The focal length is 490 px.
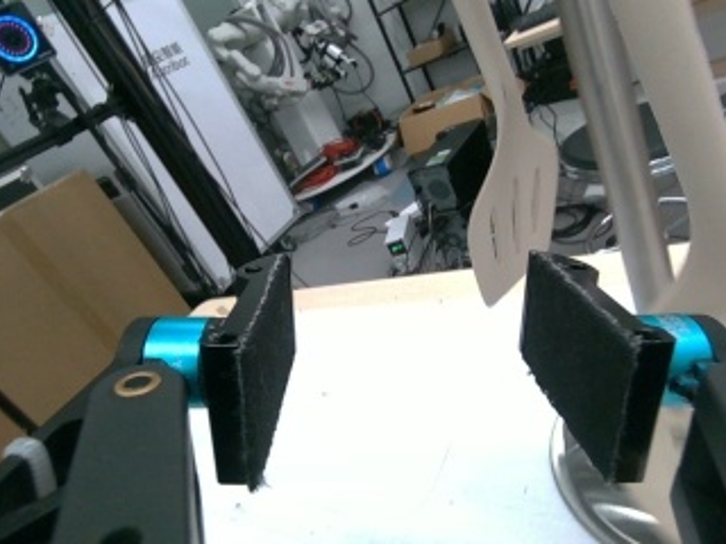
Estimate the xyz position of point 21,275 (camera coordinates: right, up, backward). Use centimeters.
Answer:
(-123.1, -1.2, -175.5)

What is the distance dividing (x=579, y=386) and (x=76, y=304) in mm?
2134

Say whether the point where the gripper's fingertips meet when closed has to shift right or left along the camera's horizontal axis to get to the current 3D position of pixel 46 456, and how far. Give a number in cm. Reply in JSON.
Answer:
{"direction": "left", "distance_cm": 5.1}

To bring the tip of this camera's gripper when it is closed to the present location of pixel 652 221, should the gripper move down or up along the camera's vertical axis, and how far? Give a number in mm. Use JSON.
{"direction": "up", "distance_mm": 28}

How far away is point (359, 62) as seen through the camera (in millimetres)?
3290

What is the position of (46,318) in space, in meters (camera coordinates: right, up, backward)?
(-1.168, -0.171, -1.799)

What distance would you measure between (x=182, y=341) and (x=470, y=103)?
2.562m

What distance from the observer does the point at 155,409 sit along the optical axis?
0.061m

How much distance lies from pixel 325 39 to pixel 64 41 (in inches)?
72.80

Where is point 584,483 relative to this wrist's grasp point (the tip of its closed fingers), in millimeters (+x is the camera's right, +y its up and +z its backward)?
(118, -115, -168)

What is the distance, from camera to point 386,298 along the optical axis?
0.554 metres

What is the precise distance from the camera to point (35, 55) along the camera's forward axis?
3.703ft

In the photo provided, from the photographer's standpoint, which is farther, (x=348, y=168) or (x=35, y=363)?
(x=348, y=168)

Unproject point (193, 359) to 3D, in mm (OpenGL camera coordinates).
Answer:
(-27, -14, -77)

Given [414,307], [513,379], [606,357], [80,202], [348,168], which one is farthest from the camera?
[348,168]

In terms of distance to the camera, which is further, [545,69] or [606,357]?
[545,69]

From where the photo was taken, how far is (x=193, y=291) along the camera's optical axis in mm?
2313

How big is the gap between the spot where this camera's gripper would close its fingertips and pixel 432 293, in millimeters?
410

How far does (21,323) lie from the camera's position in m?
1.744

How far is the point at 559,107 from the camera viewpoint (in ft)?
8.458

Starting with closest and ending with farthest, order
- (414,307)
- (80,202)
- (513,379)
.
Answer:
(513,379) → (414,307) → (80,202)

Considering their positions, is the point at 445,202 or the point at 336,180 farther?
the point at 336,180

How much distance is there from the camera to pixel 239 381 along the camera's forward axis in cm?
7.5

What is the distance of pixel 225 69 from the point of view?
266.2cm

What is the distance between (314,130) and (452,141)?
1.525 m

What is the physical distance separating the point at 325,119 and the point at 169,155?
185.6 cm

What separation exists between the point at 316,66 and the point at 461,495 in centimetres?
301.8
